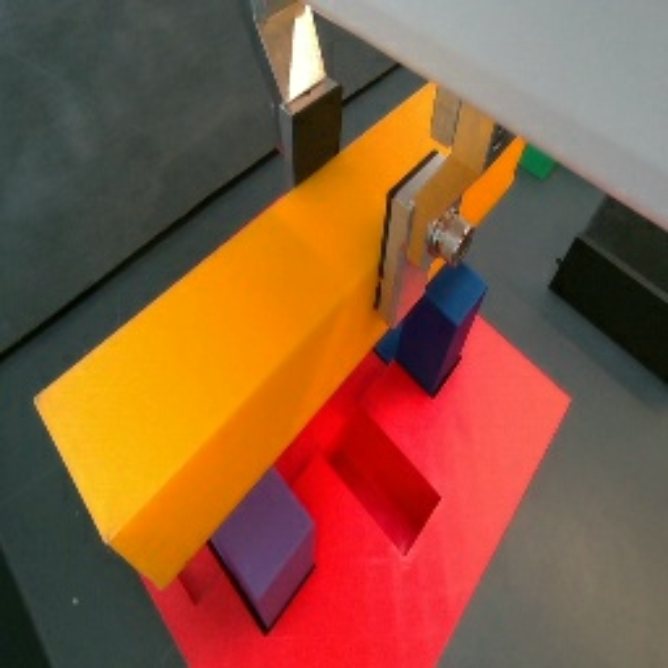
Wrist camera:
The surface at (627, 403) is 0 cm above the table.
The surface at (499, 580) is 0 cm above the table.
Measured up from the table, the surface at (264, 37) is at 21 cm.
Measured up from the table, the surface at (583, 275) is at 3 cm.
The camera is 27 cm above the table.
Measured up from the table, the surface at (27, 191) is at 6 cm.
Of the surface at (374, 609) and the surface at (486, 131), the surface at (374, 609) is lower.
